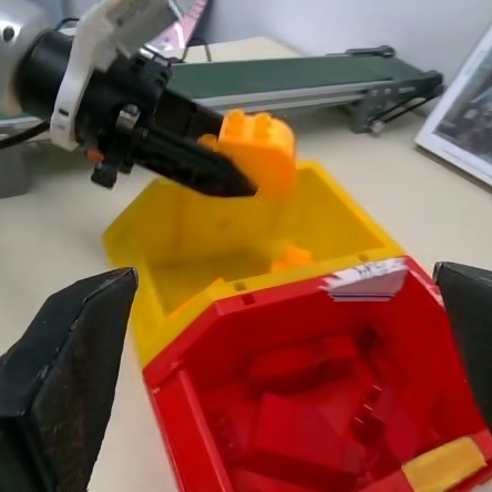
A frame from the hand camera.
The yellow bin and the block at (296, 448) differ in depth, and the closer of them is the block.
The true length of the block at (296, 448), not its pixel size, is 5.9 centimetres.
To grasp the block at (296, 448), the gripper must open about 3.8 centimetres.
In the real scene, the yellow bin at (200, 250) and the block at (296, 448) are separated by 16.7 centimetres, point to point.
